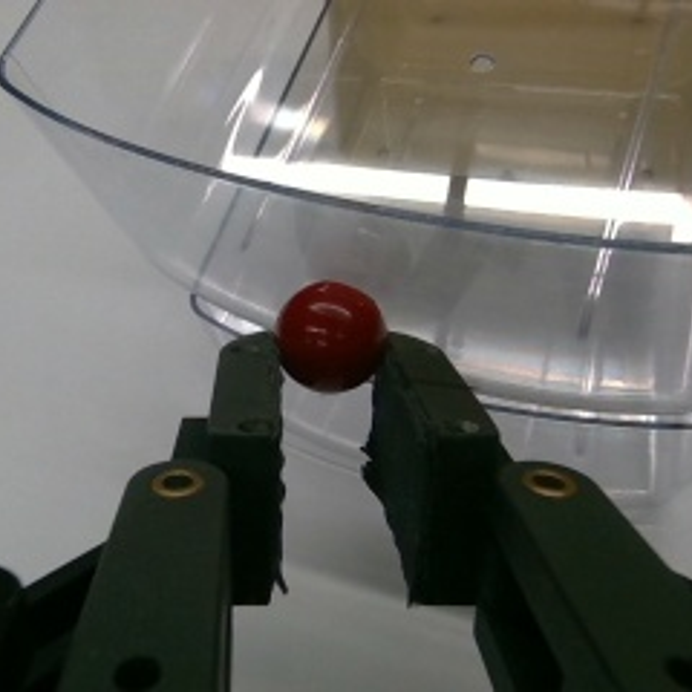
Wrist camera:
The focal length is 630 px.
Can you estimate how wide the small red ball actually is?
20 millimetres

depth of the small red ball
107 millimetres

